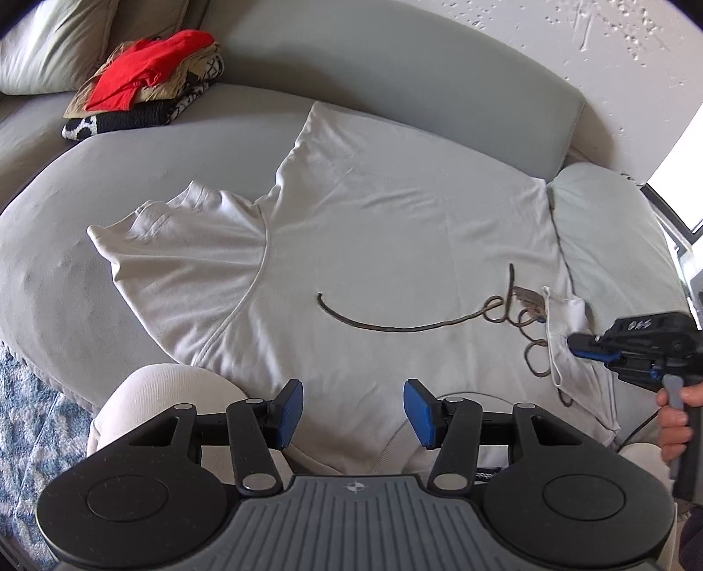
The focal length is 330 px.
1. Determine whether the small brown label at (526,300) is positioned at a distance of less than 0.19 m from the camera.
no
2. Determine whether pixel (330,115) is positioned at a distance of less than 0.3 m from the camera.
no
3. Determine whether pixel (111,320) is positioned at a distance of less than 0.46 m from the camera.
yes
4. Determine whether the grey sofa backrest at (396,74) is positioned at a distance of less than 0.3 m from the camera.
no
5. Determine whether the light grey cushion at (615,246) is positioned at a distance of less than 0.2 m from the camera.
no
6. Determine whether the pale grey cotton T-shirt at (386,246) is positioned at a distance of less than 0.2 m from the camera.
no
